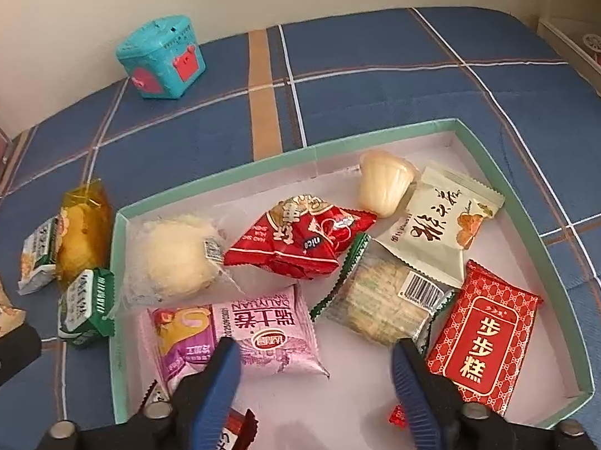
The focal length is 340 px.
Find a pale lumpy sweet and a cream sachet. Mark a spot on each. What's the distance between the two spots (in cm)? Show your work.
Pale lumpy sweet: at (384, 181), depth ≈ 22.3 cm
Cream sachet: at (440, 224), depth ≈ 21.2 cm
Offset in the image plane ≈ 4.5 cm
Depth offset = 22.3 − 21.2 = 1.1 cm
Straight-line distance = √(offset in the image plane² + depth offset²) = √(4.5² + 1.1²) = 4.6 cm
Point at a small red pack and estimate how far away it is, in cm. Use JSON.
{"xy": [234, 445], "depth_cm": 16.3}
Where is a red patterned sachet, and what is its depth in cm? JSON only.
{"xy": [483, 340], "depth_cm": 17.6}
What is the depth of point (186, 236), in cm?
20.3
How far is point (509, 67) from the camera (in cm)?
31.7
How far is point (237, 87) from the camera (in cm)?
33.7
